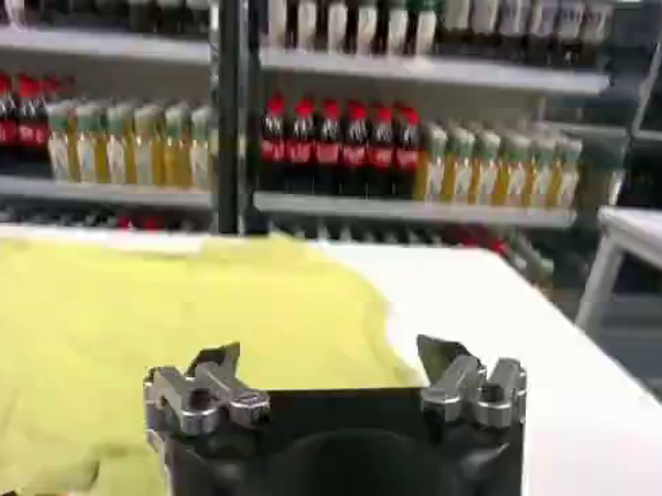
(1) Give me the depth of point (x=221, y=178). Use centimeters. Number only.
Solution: 108.5
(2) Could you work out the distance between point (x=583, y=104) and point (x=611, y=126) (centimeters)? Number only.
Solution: 10.7
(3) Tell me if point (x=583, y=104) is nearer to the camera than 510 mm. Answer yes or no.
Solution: No.
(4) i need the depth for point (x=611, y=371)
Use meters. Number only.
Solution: 0.392
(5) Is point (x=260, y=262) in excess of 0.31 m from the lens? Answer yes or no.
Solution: Yes.
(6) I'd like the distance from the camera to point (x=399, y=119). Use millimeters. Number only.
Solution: 1088
